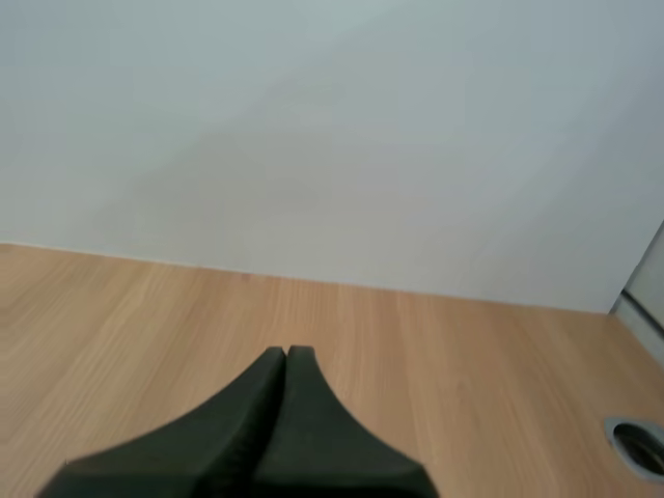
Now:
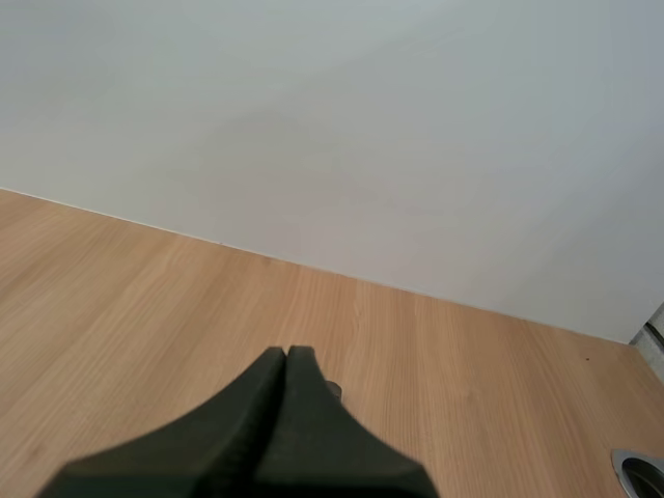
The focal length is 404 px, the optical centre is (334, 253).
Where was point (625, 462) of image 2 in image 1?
[616, 428]
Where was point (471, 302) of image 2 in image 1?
[452, 292]
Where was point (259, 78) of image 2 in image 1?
[214, 97]
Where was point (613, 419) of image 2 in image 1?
[601, 388]
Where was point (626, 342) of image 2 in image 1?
[606, 312]
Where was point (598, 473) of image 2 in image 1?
[591, 443]
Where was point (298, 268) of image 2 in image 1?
[277, 280]
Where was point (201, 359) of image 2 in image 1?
[188, 383]
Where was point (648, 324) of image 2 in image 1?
[624, 291]
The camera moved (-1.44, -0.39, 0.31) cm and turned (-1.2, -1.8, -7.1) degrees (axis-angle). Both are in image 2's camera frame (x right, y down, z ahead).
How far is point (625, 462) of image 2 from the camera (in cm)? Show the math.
Match in image 1: (616, 428)
Lens distortion: small
Without the rotation = (616, 428) rotated by (1.2, 1.8, 7.1) degrees = (609, 456)
Parallax in x = 609 - 625 = -16 px
Pixels from centre = 609 - 334 = 275 px
Depth = (focal length * move right - pixels from centre * move ahead) / parallax = (404 * (-1.44) - 275 * 0.31) / (-16) = (-581.76 - 85.25) / (-16) = -667.01 / (-16) = 41.7 cm
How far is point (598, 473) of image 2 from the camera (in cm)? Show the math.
Match in image 1: (591, 443)
Lens distortion: small
Without the rotation = (591, 443) rotated by (1.2, 1.8, 7.1) degrees = (581, 468)
Parallax in x = 581 - 598 = -17 px
Pixels from centre = 581 - 334 = 247 px
Depth = (focal length * move right - pixels from centre * move ahead) / parallax = (404 * (-1.44) - 247 * 0.31) / (-17) = (-581.76 - 76.57) / (-17) = -658.33 / (-17) = 38.7 cm
